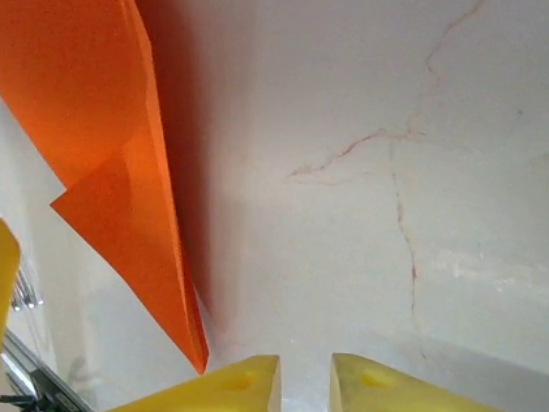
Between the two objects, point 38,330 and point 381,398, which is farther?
point 38,330

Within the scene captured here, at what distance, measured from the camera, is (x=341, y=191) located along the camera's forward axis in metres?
0.134

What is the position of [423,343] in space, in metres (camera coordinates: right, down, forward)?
(0.038, 0.035, 0.130)

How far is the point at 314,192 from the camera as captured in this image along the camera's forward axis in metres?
0.142

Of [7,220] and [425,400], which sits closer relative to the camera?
[425,400]

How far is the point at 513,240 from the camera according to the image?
0.102 m

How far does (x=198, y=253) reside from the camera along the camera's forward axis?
0.204m

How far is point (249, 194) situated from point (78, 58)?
3.53 inches

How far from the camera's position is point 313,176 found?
14.0cm

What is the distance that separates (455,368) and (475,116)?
0.206ft

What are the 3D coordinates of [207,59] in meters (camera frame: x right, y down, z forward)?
(-0.020, -0.045, 0.158)

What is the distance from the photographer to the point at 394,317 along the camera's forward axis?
5.28 inches

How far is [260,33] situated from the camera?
13.8 centimetres

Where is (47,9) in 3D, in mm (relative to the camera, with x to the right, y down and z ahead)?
(-84, -73, 192)

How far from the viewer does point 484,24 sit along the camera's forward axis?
9.2cm

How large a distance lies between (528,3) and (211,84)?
0.099m

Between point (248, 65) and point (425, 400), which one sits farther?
point (248, 65)

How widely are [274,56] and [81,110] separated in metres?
0.105

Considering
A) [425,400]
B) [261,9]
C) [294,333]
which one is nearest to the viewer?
[425,400]

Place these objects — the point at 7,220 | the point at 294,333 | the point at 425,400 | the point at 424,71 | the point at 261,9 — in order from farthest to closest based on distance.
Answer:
the point at 7,220, the point at 294,333, the point at 261,9, the point at 424,71, the point at 425,400

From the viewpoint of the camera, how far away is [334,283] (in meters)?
0.148

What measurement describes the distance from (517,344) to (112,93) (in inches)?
6.34
